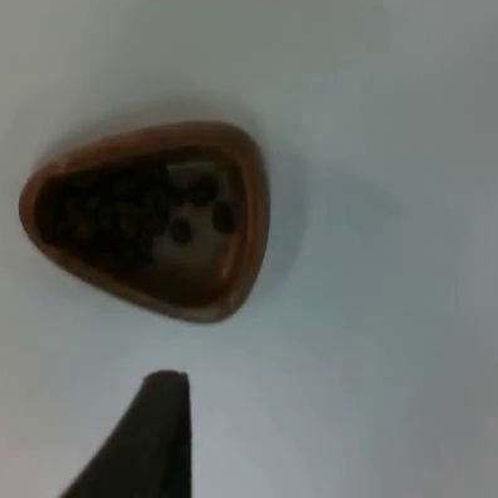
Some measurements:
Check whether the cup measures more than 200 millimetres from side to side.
no
